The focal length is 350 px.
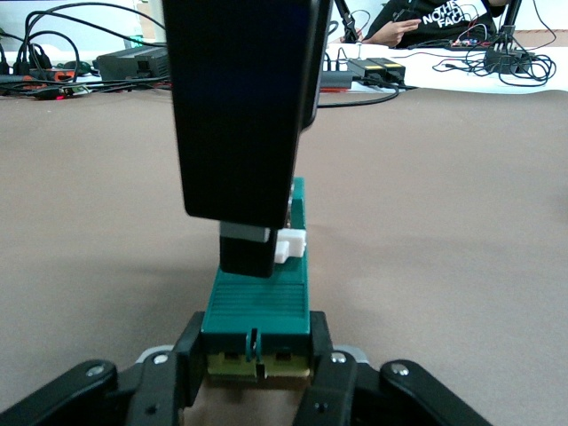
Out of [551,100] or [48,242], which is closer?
[48,242]

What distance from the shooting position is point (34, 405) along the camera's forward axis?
0.092 meters

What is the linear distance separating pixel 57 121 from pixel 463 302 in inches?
21.43

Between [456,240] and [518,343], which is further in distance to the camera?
[456,240]

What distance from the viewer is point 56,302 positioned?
18.8 centimetres

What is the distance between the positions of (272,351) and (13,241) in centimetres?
21.4

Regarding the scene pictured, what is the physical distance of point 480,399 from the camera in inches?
5.43

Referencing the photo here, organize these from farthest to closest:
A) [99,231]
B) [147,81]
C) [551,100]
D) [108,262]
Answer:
[147,81]
[551,100]
[99,231]
[108,262]

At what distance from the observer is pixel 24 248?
0.230 metres

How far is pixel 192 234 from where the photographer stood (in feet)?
0.790

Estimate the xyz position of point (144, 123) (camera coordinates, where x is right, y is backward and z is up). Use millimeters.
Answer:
(-192, -461, 125)

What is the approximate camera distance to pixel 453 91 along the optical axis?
0.589 meters

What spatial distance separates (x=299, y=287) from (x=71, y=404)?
0.292 feet

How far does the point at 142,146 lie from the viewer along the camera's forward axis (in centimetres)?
39.0

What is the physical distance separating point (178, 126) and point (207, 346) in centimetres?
8.6

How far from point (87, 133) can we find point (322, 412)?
0.462 meters

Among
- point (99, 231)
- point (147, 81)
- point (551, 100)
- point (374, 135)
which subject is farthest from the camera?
point (147, 81)

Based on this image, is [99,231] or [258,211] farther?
[99,231]

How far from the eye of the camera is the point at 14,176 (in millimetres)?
328

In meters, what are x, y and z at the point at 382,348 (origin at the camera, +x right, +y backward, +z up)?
(0.044, -0.159, -0.061)

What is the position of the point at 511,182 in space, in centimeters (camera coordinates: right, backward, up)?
(19.7, -29.8, 3.0)

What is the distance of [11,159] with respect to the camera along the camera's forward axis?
1.198 feet

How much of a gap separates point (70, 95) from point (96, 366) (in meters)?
0.638
